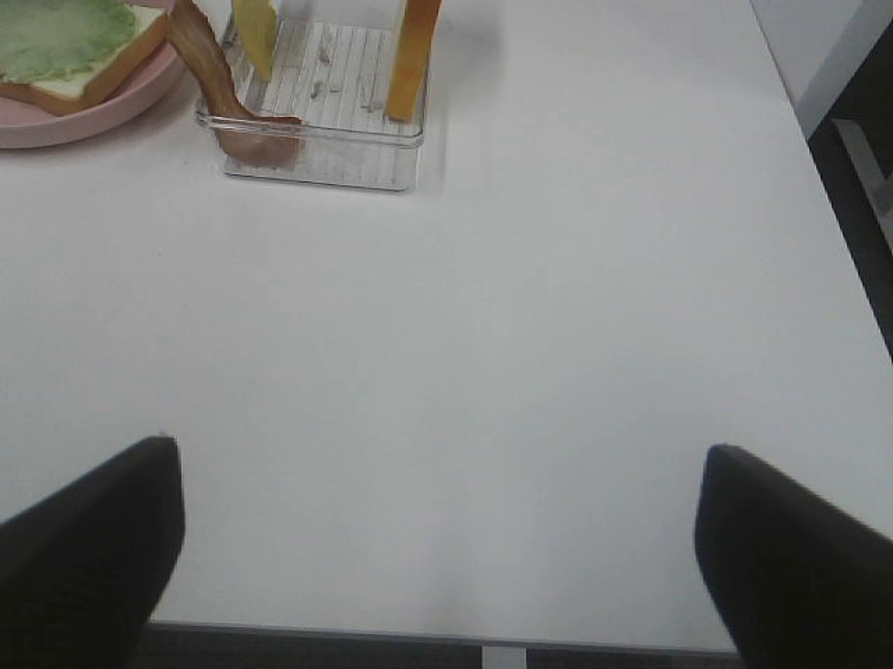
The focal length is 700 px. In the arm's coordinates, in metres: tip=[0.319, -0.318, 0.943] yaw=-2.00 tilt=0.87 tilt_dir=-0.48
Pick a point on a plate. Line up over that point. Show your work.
Plate: pixel (29, 126)
Going straight down, the gripper lands at: (410, 616)
Gap right in the image: about -0.226 m
Gap up in the image: about 0.263 m
Image right, in the arm's axes = (cos(yaw), sin(yaw)) = (cos(-2.00), sin(-2.00)) = (-0.416, -0.909)
Image up, in the arm's axes = (-sin(yaw), cos(yaw)) = (0.909, -0.416)
Move = gap right * image right + gap up * image up = -0.226 * (-0.416, -0.909) + 0.263 * (0.909, -0.416) = (0.333, 0.096) m
New position = tip + move = (0.319, -0.318) + (0.333, 0.096) = (0.652, -0.222) m
Distance to move = sqrt(0.333^2 + 0.096^2) = 0.347 m
Lined up before moving (within 0.02 m)? 0.347 >= 0.02, so no
